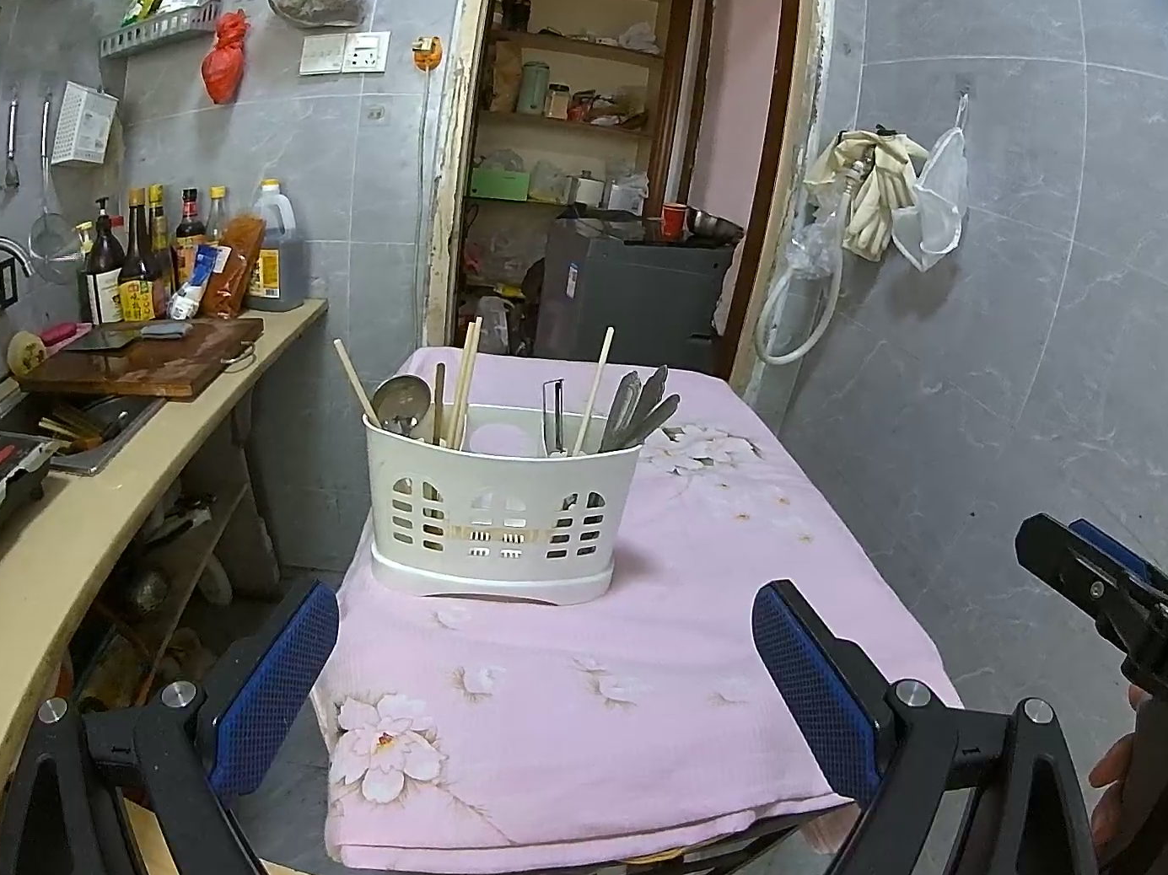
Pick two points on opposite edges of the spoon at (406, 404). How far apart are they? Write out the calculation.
Real size: about 4.0 cm
Edges: (375, 389), (426, 415)
Apparent size = sqrt((426 - 375)^2 + (415 - 389)^2) = 57 px
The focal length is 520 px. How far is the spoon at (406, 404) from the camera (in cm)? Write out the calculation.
Depth = focal length * real size / apparent size = 520 * 4.0 / 57 = 36.5 cm
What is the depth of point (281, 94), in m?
0.738
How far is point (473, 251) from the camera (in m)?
1.992
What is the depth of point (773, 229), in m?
1.008
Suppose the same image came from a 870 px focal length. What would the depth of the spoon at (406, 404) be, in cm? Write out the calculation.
Depth = focal length * real size / apparent size = 870 * 4.0 / 57 = 61.1 cm
